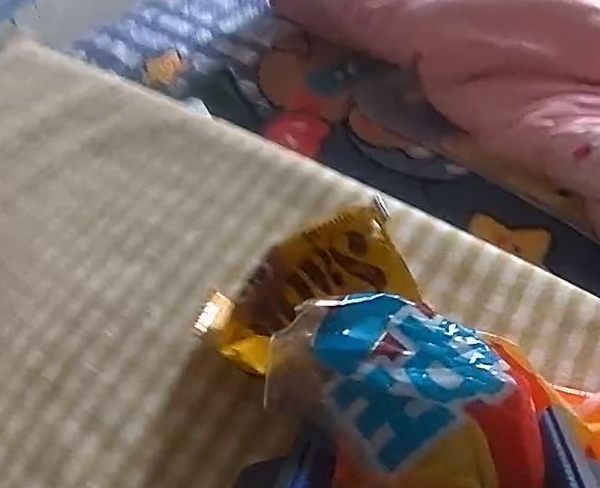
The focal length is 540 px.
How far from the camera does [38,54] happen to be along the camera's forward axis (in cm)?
28.6

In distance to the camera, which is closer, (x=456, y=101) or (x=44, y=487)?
(x=44, y=487)

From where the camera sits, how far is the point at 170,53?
0.89m

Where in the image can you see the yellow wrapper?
[310,285]

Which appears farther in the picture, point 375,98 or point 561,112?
point 375,98

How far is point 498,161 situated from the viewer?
639 mm

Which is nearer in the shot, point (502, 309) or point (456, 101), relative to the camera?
point (502, 309)

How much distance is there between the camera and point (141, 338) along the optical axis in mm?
164

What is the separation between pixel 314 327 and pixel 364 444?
25 millimetres

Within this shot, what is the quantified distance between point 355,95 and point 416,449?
0.74 m

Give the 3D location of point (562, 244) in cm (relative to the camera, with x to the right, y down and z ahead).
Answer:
(30.3, -0.3, 57.7)

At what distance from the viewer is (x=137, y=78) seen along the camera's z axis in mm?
842

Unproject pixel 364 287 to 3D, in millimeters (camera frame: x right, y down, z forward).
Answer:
(17, 11, 141)

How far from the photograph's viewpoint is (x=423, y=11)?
0.67 m

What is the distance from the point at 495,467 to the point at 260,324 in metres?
0.08

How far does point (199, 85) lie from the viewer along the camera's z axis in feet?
2.68

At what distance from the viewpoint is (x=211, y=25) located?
937 mm

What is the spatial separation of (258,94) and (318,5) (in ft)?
0.59
